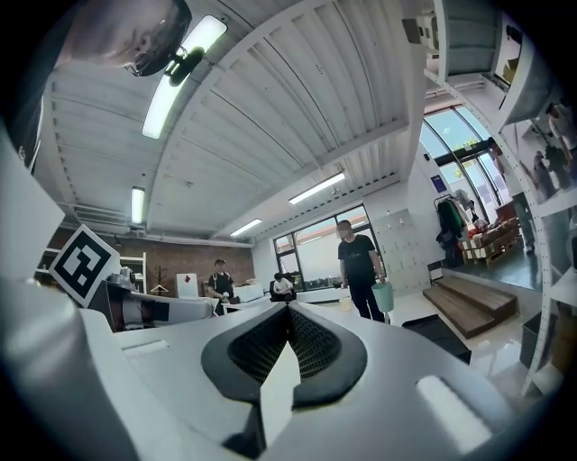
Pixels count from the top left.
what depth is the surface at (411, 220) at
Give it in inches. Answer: 92.9
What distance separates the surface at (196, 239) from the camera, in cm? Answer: 352.1
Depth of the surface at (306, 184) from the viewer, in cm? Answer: 284.2
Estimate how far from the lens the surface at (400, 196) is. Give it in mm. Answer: 2850
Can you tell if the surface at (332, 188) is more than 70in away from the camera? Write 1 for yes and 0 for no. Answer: 1
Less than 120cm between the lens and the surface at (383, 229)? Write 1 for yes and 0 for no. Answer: 0
